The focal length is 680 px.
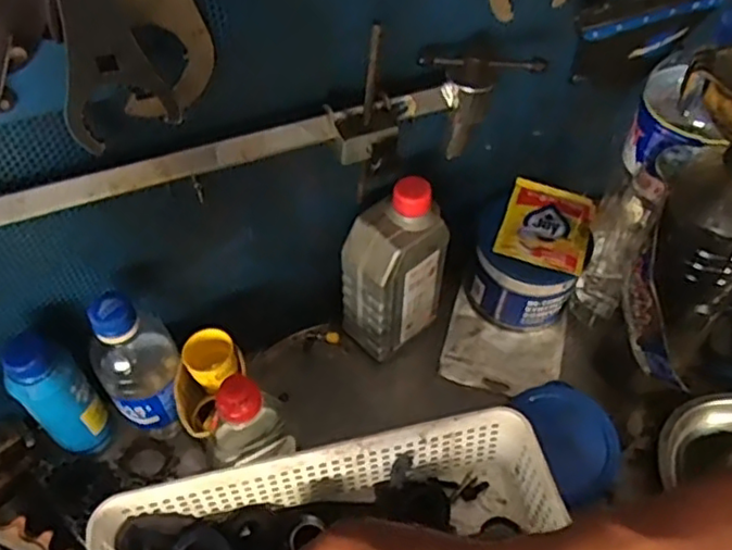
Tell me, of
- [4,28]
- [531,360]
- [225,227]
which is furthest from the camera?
[531,360]

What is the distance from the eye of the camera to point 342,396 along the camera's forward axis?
2.167ft

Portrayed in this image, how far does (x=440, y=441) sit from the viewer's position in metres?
0.53

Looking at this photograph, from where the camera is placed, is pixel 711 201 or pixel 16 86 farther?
pixel 711 201

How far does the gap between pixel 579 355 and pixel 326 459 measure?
279mm

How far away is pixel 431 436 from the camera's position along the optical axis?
527 millimetres

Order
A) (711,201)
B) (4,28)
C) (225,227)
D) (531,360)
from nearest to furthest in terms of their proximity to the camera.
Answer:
1. (4,28)
2. (711,201)
3. (225,227)
4. (531,360)

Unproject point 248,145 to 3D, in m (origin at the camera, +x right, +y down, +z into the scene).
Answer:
(-0.079, -0.087, 0.458)

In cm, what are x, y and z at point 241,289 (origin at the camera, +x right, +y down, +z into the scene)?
(-10.9, 1.3, 60.0)

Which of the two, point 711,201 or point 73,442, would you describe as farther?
point 73,442

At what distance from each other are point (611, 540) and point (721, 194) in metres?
0.27

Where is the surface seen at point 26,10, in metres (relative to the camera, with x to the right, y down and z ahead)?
(-0.174, -0.136, 0.351)

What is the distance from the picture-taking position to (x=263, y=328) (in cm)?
64.8

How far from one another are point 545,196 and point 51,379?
0.46 meters

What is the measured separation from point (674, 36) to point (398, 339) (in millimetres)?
337

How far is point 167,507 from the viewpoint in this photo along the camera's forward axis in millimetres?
510

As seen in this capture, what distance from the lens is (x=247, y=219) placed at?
54.1 centimetres

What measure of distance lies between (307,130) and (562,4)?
21.1cm

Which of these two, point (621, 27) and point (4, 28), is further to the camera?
point (621, 27)

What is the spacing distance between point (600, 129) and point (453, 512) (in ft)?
1.25

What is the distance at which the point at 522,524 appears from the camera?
54.2 centimetres

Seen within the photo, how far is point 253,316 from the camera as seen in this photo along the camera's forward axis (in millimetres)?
632

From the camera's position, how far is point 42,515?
1.049 ft
